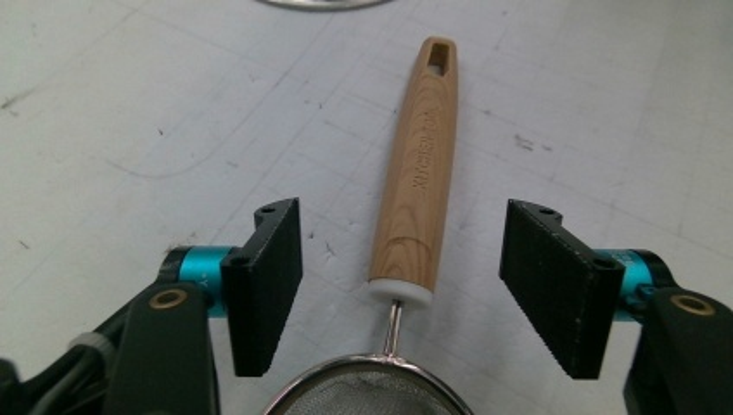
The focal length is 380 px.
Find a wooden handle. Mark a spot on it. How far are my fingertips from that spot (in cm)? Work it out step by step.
Where the fingertips would meet: pixel (398, 232), depth ~ 11.4 cm
Wooden handle: pixel (408, 237), depth ~ 11.8 cm
Ahead = object depth - fingertip depth = 11.8 - 11.4 = 0.4 cm
Right of the fingertips ~ 0.4 cm
Down from the fingertips ~ 0.2 cm
Straight-line distance = sqrt(ahead**2 + right**2 + down**2) = sqrt(0.4**2 + 0.4**2 + 0.2**2) = 0.6 cm
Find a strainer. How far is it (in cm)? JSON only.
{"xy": [360, 384], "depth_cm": 11.7}
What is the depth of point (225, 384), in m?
0.109
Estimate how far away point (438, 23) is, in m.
0.193
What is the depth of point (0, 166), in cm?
15.8
